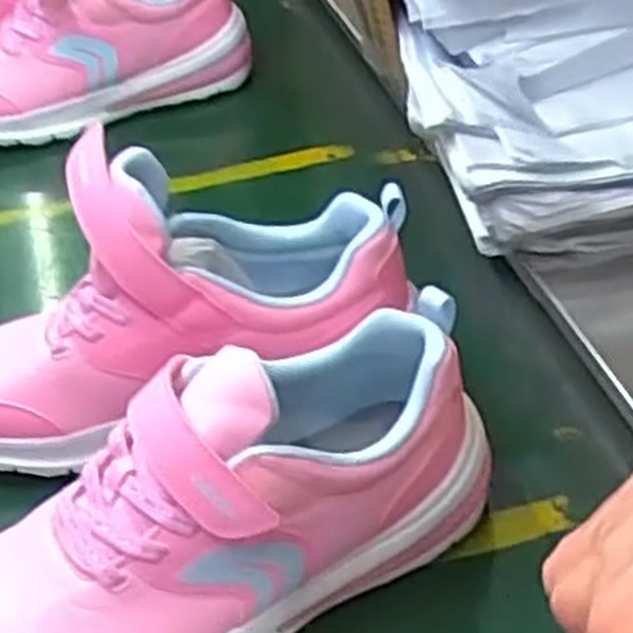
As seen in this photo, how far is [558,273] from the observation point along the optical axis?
58.9 cm

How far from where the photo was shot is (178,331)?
1.494 ft

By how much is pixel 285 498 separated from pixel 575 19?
362 millimetres

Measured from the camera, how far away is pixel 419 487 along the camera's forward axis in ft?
1.401

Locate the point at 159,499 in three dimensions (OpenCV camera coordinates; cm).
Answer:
(-6.2, 7.3, 37.8)

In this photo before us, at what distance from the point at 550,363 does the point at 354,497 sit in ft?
0.629

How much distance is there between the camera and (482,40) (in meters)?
0.582

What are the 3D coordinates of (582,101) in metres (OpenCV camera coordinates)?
(0.161, -0.131, 0.590)

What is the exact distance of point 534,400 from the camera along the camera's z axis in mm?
535

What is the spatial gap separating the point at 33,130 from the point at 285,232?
1.015ft

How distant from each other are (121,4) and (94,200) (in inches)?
12.86

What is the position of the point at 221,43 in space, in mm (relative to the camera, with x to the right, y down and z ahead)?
(-75, -217, 756)

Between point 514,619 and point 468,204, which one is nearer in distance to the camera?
point 514,619

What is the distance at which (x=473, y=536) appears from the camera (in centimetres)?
47.0

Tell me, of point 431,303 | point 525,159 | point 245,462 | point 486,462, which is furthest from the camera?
point 525,159

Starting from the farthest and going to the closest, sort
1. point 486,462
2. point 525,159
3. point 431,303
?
point 525,159
point 486,462
point 431,303

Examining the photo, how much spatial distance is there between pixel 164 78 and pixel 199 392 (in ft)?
1.425

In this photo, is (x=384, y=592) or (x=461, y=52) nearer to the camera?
(x=384, y=592)

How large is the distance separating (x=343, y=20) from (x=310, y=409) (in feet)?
1.401

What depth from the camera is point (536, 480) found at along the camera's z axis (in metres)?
0.498

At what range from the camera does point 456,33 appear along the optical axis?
0.578 metres

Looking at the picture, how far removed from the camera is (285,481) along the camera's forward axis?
378 millimetres
